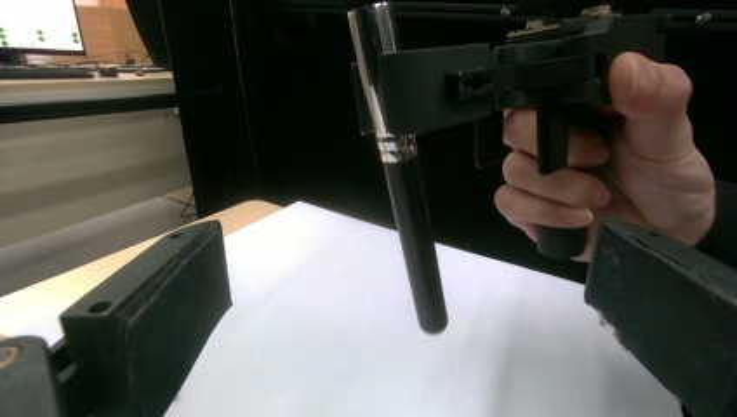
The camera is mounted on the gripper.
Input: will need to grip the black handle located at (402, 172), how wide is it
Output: 11 millimetres
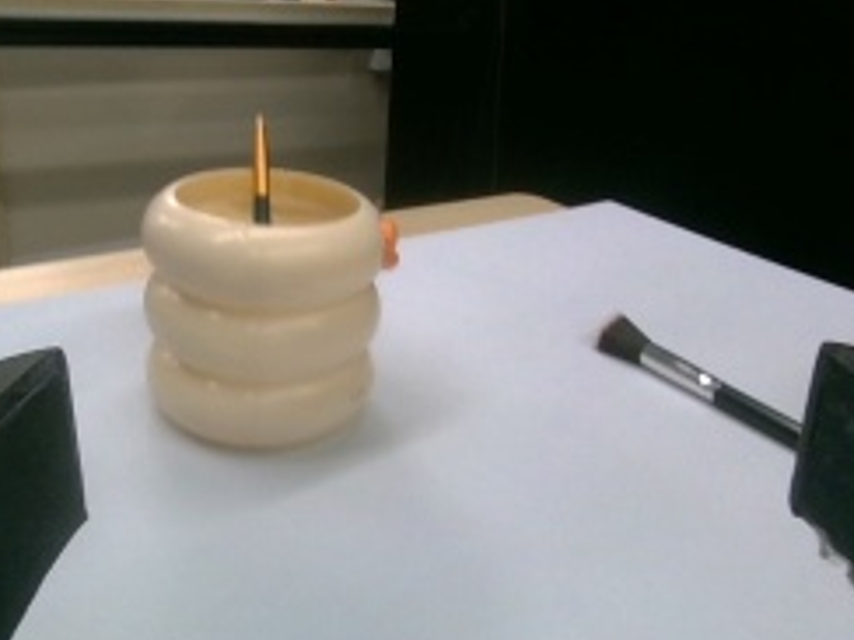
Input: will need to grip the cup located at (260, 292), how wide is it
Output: 97 millimetres
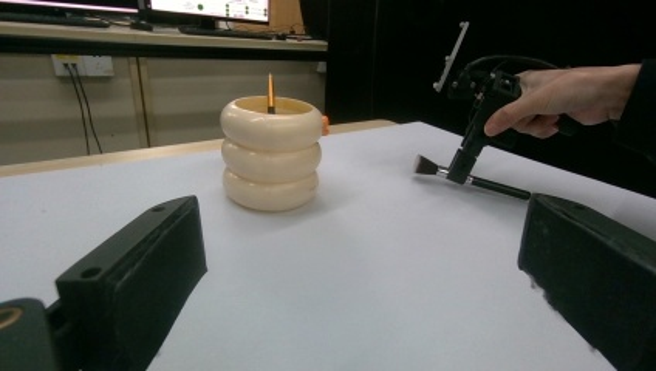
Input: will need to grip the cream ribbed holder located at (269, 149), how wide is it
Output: 97 millimetres
